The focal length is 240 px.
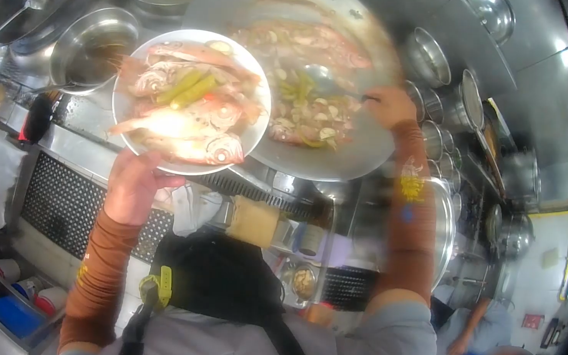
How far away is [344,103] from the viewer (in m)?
0.560

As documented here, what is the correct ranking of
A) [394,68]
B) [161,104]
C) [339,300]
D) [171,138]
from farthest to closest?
[339,300]
[394,68]
[171,138]
[161,104]

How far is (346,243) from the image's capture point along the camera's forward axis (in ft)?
2.286

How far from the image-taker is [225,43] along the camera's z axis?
320 mm

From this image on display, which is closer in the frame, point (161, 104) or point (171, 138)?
point (161, 104)

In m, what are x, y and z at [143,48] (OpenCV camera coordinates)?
(-0.194, -0.186, 0.254)

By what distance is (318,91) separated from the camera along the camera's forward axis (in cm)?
53.0

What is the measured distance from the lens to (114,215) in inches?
8.63

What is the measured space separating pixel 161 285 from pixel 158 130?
22.7 centimetres

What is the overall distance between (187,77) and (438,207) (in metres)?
0.797

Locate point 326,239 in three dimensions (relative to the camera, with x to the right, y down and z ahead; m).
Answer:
(0.123, 0.174, 0.644)

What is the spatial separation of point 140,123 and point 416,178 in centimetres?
41.4

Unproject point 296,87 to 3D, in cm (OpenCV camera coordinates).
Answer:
(3.4, -20.6, 51.3)

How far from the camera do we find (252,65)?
0.335 metres

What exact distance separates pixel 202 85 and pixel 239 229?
393 mm

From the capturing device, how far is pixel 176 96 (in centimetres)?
24.3

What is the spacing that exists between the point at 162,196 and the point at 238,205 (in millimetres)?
186

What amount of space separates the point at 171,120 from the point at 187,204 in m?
0.283

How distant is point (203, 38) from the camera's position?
317mm

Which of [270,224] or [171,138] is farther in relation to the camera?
[270,224]

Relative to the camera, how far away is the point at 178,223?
493 mm

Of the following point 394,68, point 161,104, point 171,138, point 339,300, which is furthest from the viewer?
point 339,300
